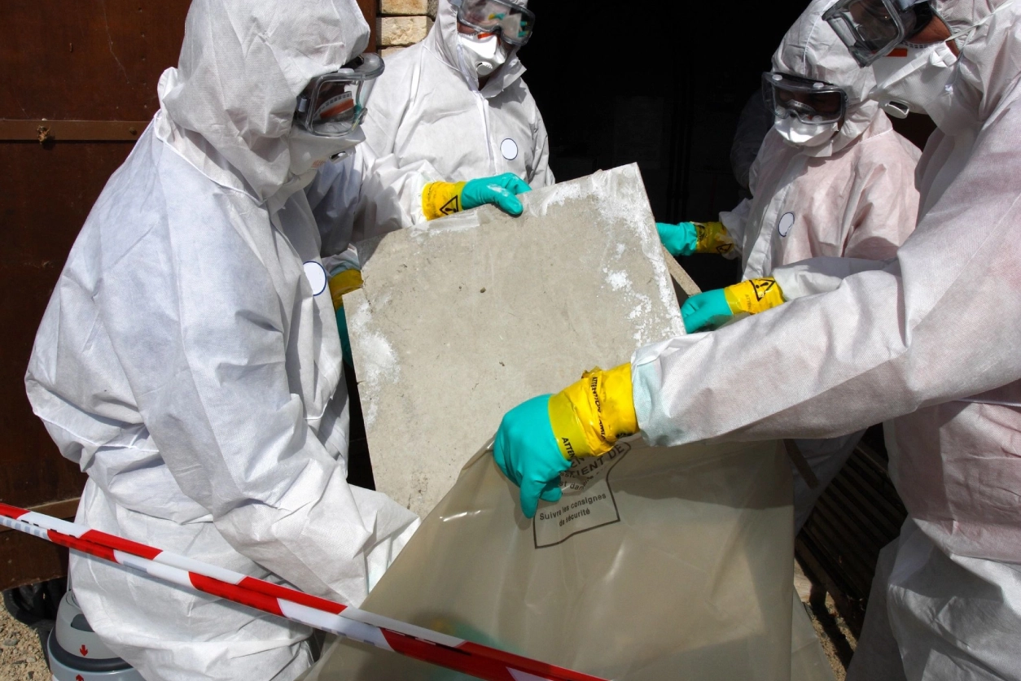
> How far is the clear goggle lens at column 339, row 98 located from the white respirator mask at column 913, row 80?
23.8 in
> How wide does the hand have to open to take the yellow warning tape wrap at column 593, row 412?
2.9 in
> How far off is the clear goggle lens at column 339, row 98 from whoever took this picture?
37.0 in
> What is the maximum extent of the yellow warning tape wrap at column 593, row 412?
4.4 in
